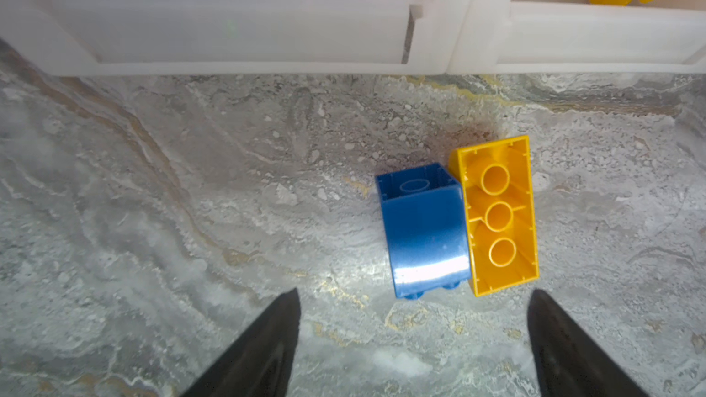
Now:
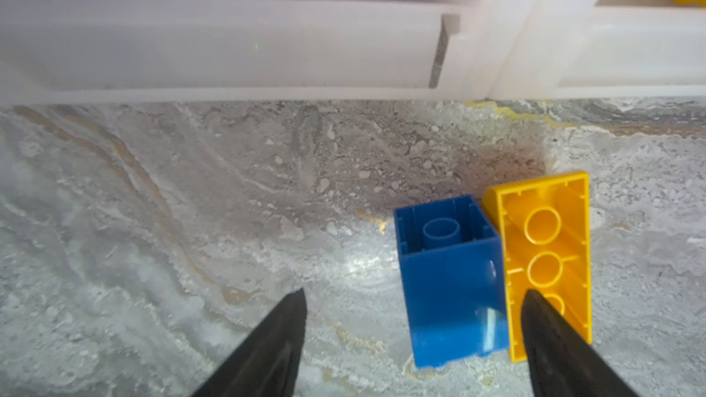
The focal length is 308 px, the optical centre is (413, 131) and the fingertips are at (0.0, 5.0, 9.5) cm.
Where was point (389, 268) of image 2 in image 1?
[372, 228]
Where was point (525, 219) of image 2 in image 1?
[481, 174]
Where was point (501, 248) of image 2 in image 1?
[463, 197]
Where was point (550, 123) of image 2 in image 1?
[501, 102]
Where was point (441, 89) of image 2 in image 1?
[410, 65]
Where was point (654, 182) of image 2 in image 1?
[586, 151]
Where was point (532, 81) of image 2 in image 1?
[477, 57]
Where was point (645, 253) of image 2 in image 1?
[583, 210]
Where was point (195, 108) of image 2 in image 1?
[204, 89]
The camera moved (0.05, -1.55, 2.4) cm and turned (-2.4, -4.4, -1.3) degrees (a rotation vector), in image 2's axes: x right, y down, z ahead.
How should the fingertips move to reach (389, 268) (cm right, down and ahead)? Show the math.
In image 1: (372, 228)
Lens distortion: small
Corrected for the turn = (372, 228) rotated by (2.4, 4.4, 1.3) degrees = (394, 213)
Disparity in y = 213 − 268 = -55 px
Pixels from centre = 213 − 131 = 82 px
Depth = (focal length × move down − pixels from centre × move ahead) / disparity = (308 × (-1.55) − 82 × 2.4) / (-55) = (-477.4 − 196.8) / (-55) = -674.2 / (-55) = 12.3 cm
Right of the camera ≈ -1.0 cm
Down from the camera ≈ 5.1 cm
From the fingertips = (right, down, depth) − fingertips = (-1.0, 5.1, 12.3) − (0.0, 5.0, 9.5) = (-1.0, 0.1, 2.8) cm
Is that point where the fingertips would close? no
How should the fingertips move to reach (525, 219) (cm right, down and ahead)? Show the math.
In image 1: (481, 174)
Lens distortion: small
Corrected for the turn = (481, 174) rotated by (2.4, 4.4, 1.3) degrees = (505, 163)
Disparity in y = 163 − 219 = -56 px
Pixels from centre = 163 − 131 = 32 px
Depth = (focal length × move down − pixels from centre × move ahead) / disparity = (308 × (-1.55) − 32 × 2.4) / (-56) = (-477.4 − 76.8) / (-56) = -554.2 / (-56) = 9.9 cm
Right of the camera ≈ 3.6 cm
Down from the camera ≈ 2.6 cm
From the fingertips = (right, down, depth) − fingertips = (3.6, 2.6, 9.9) − (0.0, 5.0, 9.5) = (3.6, -2.4, 0.4) cm
Is that point where the fingertips would close? no
